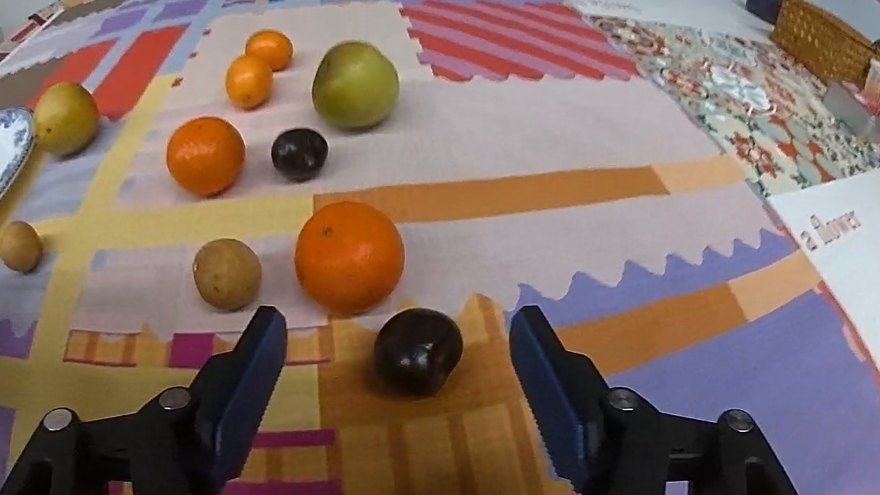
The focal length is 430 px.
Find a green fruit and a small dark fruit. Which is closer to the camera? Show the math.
Green fruit: pixel (354, 81), depth ≈ 21.4 cm
Small dark fruit: pixel (417, 351), depth ≈ 12.6 cm
Comparison: 12.6 < 21.4
Answer: small dark fruit
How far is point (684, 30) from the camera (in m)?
0.423
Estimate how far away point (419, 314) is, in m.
0.134
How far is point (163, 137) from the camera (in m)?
0.239
